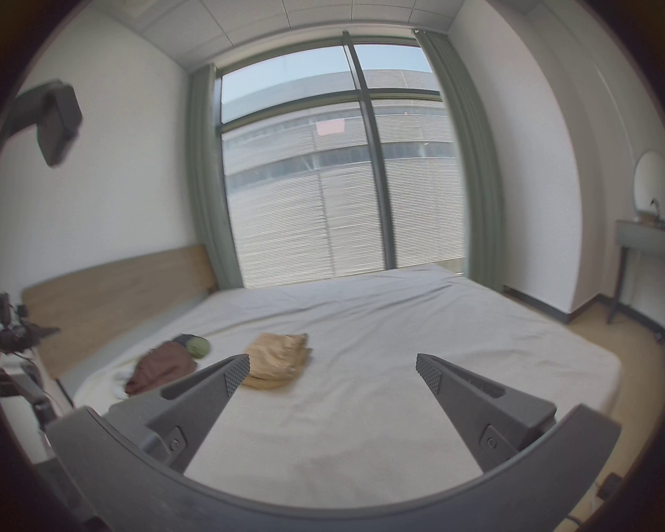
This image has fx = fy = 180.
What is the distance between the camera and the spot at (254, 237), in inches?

Around 62.5 in.

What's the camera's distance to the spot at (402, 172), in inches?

Around 53.3 in.

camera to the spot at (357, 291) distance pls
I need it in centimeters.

Around 109.0 cm.

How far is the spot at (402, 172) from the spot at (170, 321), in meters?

Around 2.112 m.

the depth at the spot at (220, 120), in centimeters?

Around 136.2 cm.

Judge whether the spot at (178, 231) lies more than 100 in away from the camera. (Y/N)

N.

